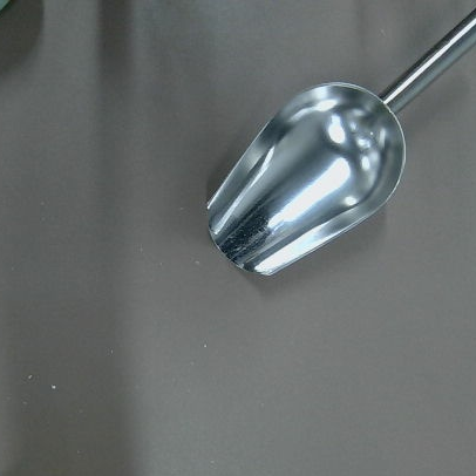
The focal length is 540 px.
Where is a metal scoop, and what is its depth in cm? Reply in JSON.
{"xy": [307, 176], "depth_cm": 38.4}
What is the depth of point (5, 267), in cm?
40.9
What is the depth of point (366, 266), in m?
0.41
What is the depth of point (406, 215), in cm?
40.5
